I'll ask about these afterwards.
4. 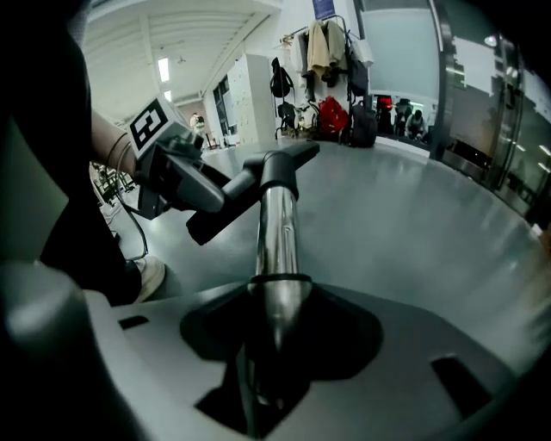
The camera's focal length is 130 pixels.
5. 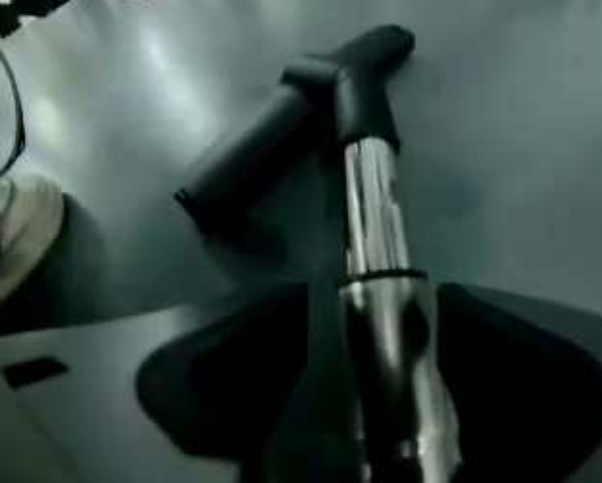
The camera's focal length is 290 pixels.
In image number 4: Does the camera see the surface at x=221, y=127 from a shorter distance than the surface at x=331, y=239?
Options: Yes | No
No
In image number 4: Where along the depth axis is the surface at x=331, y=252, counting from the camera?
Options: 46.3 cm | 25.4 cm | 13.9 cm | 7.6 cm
25.4 cm
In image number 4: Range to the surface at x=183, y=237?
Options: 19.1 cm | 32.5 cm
32.5 cm
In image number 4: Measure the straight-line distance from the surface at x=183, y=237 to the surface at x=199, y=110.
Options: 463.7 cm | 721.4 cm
721.4 cm
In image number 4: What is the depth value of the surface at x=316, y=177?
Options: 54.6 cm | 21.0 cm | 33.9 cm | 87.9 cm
54.6 cm
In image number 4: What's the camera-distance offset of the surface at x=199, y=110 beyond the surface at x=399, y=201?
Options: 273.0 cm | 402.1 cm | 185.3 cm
402.1 cm
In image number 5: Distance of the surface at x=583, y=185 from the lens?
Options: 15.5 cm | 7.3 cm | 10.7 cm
15.5 cm
